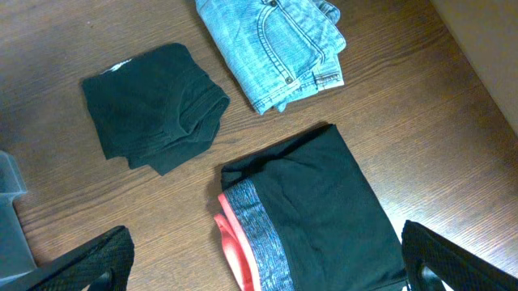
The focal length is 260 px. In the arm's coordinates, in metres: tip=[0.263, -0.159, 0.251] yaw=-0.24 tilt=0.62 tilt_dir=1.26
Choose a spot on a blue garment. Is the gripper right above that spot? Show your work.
Blue garment: pixel (279, 40)
Where the gripper would land: (247, 210)
Error right in the image ≈ 0.039 m
Error up in the image ≈ 0.223 m
Image right, in the arm's axes = (cos(yaw), sin(yaw)) = (cos(-0.24), sin(-0.24)) = (0.971, -0.238)
Image up, in the arm's axes = (-sin(yaw), cos(yaw)) = (0.238, 0.971)
Move = error right * image right + error up * image up = 0.039 * (0.971, -0.238) + 0.223 * (0.238, 0.971) = (0.091, 0.207) m
New position = tip + move = (0.263, -0.159) + (0.091, 0.207) = (0.354, 0.048) m
Length of the move = sqrt(0.091^2 + 0.207^2) = 0.226 m
Lined up (within 0.02 m)? 0.226 >= 0.02, so no
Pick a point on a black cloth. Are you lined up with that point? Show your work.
Black cloth: pixel (157, 102)
Where the gripper would land: (247, 210)
Error right in the image ≈ -0.118 m
Error up in the image ≈ 0.133 m
Image right, in the arm's axes = (cos(yaw), sin(yaw)) = (cos(-0.24), sin(-0.24)) = (0.971, -0.238)
Image up, in the arm's axes = (-sin(yaw), cos(yaw)) = (0.238, 0.971)
Move = error right * image right + error up * image up = -0.118 * (0.971, -0.238) + 0.133 * (0.238, 0.971) = (-0.083, 0.157) m
New position = tip + move = (0.263, -0.159) + (-0.083, 0.157) = (0.180, -0.002) m
Length of the move = sqrt((-0.083)^2 + 0.157^2) = 0.178 m
Lined up (within 0.02 m)? 0.178 >= 0.02, so no
